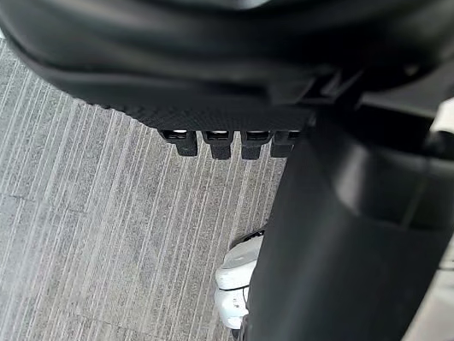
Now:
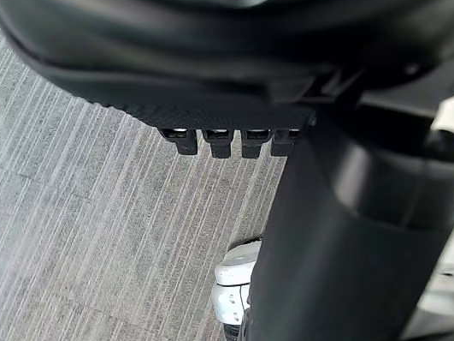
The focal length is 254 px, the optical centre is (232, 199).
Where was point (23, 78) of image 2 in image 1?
[5, 99]
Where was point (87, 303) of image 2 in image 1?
[95, 317]
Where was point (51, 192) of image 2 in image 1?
[46, 210]
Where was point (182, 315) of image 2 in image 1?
[191, 318]
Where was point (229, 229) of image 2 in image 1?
[228, 226]
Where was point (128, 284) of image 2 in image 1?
[133, 293]
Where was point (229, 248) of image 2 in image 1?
[230, 247]
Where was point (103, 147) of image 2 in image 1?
[93, 159]
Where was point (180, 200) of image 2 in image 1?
[176, 203]
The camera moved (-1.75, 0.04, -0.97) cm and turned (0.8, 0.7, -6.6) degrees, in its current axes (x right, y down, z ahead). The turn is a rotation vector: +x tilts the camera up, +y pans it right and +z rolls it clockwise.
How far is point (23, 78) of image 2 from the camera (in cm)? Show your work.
In image 1: (5, 99)
Lens distortion: small
With the camera's turn undone = (5, 99) rotated by (-0.8, -0.7, 6.6) degrees = (14, 76)
Shift in x = 14 - 23 = -9 px, too small to triangulate
Estimated depth ~ 67.5 cm
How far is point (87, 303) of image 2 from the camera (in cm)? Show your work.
In image 1: (95, 317)
Lens distortion: small
With the camera's turn undone = (95, 317) rotated by (-0.8, -0.7, 6.6) degrees = (77, 305)
Shift in x = 77 - 87 = -10 px
Pixels from centre = 77 - 232 = -155 px
Depth = (focal length * move right - pixels from centre * move ahead) / shift = (254 * (-1.75) - (-155) * (-0.97)) / (-10) = (-444.5 - 150.35) / (-10) = -594.85 / (-10) = 59.5 cm
